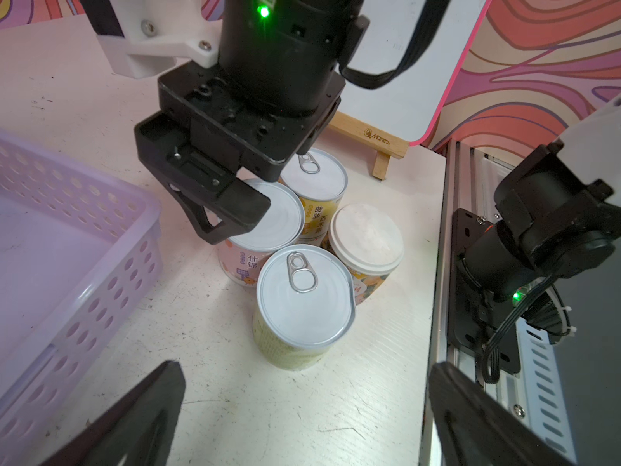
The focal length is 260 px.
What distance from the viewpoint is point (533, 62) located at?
0.405 metres

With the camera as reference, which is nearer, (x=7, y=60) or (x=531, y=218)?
(x=531, y=218)

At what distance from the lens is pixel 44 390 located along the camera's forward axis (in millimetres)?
140

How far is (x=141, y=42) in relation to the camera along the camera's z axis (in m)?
0.141

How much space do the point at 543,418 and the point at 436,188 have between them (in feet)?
0.903

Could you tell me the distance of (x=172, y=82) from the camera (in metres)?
0.115

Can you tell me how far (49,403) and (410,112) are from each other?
16.42 inches

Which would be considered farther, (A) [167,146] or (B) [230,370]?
(B) [230,370]

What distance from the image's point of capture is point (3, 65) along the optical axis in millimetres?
331

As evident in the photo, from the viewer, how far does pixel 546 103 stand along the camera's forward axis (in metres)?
0.433

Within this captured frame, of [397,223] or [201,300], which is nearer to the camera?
[201,300]

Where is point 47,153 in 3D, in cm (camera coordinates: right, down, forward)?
(-18.2, -5.1, 17.5)

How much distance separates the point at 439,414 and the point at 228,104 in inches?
5.76

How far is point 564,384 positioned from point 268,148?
13.94 inches

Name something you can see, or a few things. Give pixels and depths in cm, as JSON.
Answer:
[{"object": "wooden easel", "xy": [378, 148], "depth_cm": 35.5}, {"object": "green can", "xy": [304, 298], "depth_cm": 18.6}, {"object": "metal rail", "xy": [444, 282], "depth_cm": 30.1}]

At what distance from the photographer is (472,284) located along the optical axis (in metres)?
0.293

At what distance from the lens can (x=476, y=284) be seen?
0.953 feet

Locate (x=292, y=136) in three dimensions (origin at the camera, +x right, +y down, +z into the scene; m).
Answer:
(-0.009, -0.045, 0.128)
